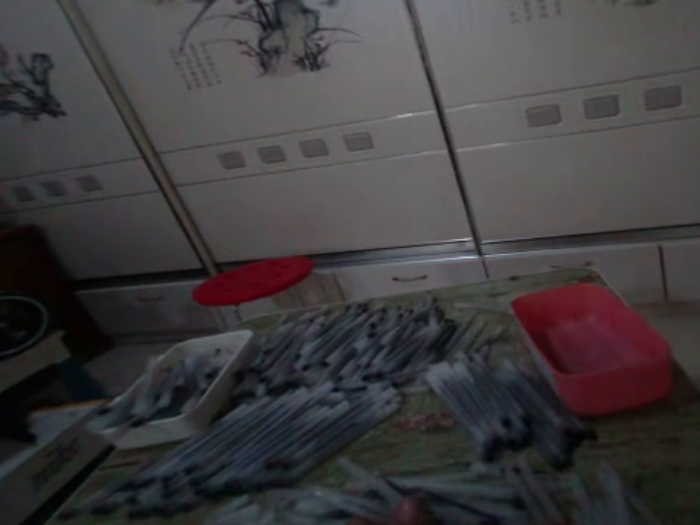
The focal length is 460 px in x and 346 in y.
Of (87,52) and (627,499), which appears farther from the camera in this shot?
(87,52)

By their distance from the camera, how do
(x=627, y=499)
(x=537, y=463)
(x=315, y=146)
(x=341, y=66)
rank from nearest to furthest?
(x=627, y=499) < (x=537, y=463) < (x=341, y=66) < (x=315, y=146)

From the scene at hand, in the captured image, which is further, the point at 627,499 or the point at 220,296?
the point at 220,296

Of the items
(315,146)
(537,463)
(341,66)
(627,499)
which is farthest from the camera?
(315,146)

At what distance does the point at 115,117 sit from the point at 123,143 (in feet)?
0.397

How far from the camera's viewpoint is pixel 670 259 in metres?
1.208

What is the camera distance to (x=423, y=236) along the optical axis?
4.919ft

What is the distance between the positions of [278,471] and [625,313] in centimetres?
44.4

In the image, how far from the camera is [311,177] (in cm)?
157.5

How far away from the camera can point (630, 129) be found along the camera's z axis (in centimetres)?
102.3

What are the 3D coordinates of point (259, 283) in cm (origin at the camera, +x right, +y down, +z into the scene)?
(-23.2, 6.7, 141.1)

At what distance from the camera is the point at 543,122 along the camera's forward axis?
1.108m

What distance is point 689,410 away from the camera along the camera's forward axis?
444 mm

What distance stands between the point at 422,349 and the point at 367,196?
94.2 cm

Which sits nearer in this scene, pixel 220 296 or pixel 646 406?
pixel 646 406

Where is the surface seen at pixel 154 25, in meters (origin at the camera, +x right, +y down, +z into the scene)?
(-0.572, -0.934, 1.414)

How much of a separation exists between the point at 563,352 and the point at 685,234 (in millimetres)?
917

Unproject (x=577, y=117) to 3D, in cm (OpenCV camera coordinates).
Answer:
(58.2, -49.2, 105.3)

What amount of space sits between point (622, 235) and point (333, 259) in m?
1.004

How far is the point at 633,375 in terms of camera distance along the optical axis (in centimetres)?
45.3

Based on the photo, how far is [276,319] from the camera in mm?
947

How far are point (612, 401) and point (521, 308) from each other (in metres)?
0.170

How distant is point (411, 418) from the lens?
0.576m
